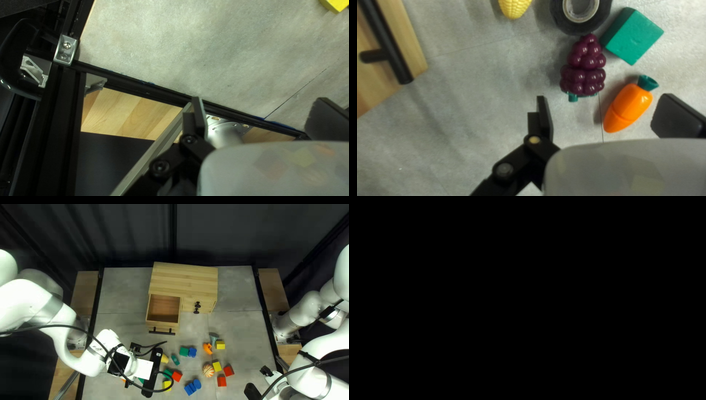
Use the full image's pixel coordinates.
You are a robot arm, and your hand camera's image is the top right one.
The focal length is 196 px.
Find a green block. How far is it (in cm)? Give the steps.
Pixel: (632, 36)
Opposite edges: (612, 22), (647, 50)
Apparent span = √((647 − 612)² + (50 − 22)²) = 45 px
Physical span ≈ 4.3 cm
Distance = focal length × physical span / apparent span = 196 × 4.3 / 45 = 18.7 cm
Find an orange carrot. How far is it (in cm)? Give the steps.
Pixel: (627, 108)
Opposite edges: (617, 94), (640, 115)
Apparent span = √((640 − 617)² + (115 − 94)²) = 31 px
Physical span ≈ 3.3 cm
Distance = focal length × physical span / apparent span = 196 × 3.3 / 31 = 20.9 cm
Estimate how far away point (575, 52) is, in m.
0.19
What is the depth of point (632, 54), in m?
0.19
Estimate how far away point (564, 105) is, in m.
0.26
